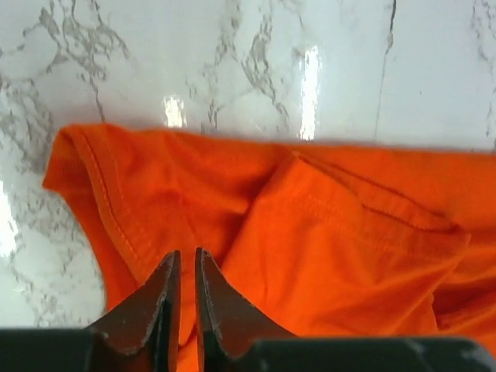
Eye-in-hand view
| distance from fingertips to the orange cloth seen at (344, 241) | 11.2 cm |
